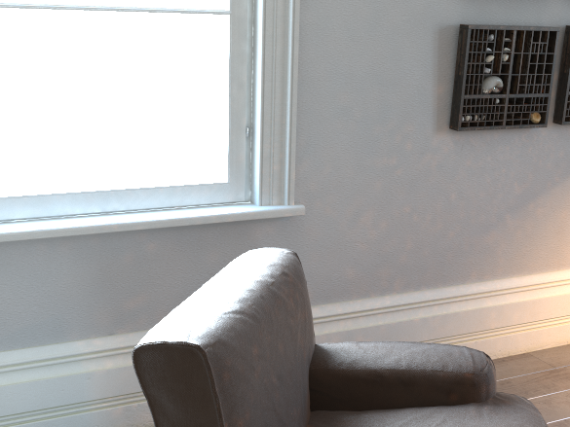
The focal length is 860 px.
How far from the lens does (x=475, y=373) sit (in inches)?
92.2

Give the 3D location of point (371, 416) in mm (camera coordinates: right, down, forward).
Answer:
(238, 559, 2362)

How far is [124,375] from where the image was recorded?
3.02 m

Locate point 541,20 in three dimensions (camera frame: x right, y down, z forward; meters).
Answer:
(1.06, -0.80, 3.54)

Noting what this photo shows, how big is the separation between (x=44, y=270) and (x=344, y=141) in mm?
1178

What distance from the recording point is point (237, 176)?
10.3 feet

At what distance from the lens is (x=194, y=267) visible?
310cm

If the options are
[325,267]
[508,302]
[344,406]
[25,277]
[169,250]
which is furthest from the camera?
[508,302]

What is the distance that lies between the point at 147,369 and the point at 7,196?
119 centimetres

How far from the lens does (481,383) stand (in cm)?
234

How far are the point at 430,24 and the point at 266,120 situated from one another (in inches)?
30.5

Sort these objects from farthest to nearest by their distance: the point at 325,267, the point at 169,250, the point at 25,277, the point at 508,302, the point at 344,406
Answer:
the point at 508,302 > the point at 325,267 > the point at 169,250 > the point at 25,277 > the point at 344,406

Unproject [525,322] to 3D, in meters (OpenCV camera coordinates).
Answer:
(1.07, 0.49, 3.82)

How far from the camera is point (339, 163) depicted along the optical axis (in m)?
3.27

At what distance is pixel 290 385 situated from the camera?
2.22m

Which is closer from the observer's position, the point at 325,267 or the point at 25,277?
the point at 25,277

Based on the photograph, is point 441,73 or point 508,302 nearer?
point 441,73

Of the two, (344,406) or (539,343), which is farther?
(539,343)

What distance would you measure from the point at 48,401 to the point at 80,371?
0.46 feet

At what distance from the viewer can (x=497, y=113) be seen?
347cm

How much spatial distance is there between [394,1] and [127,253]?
4.42ft

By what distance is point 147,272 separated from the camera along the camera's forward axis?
9.92 feet

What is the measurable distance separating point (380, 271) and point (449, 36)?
97 cm
